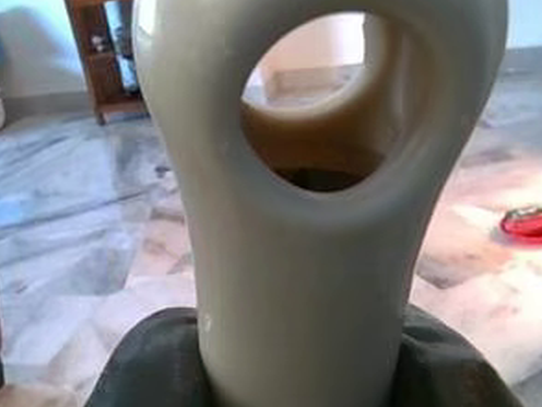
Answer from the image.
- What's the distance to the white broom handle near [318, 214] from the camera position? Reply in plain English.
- I'd say 6.5 cm.
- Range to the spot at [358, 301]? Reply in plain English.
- Approximately 6.9 cm.
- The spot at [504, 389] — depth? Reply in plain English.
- Roughly 8.4 cm from the viewpoint.
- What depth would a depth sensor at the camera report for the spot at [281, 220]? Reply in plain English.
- 6.5 cm.
